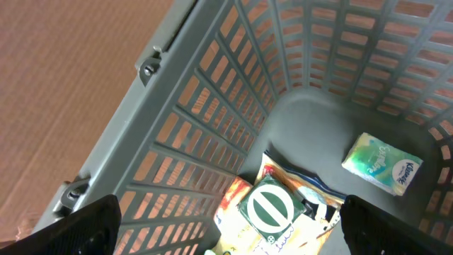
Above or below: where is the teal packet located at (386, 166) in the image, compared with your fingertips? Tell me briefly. The teal packet located at (386, 166) appears above the fingertips in the image.
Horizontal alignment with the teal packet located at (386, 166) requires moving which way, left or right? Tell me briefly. Looks like right.
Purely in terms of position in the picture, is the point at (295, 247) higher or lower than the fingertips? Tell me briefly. In the picture, the point at (295, 247) appears lower than the fingertips.
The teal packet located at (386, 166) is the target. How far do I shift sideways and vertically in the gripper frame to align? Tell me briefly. It's 19.7 cm to the right and 9.5 cm down.
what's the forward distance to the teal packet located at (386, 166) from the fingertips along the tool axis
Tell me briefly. Estimated 16.3 cm.
